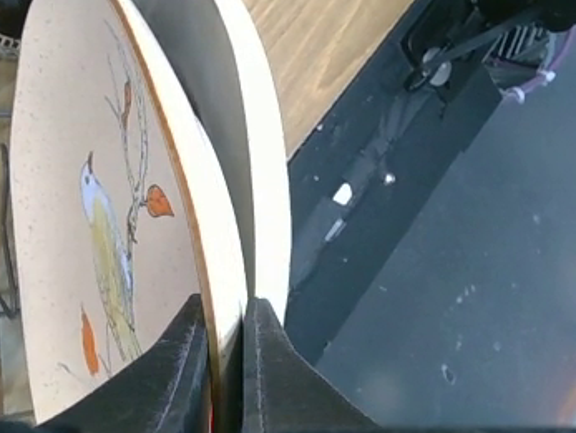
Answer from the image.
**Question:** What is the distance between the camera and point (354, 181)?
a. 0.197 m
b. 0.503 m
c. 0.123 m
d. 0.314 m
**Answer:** b

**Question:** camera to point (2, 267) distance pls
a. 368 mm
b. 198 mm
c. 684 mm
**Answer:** a

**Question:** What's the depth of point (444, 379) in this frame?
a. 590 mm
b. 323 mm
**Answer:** a

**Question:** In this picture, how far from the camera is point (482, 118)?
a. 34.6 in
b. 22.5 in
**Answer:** b

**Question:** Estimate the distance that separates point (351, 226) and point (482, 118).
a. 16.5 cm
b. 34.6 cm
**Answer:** a

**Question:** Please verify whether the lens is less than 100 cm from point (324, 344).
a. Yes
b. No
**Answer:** a

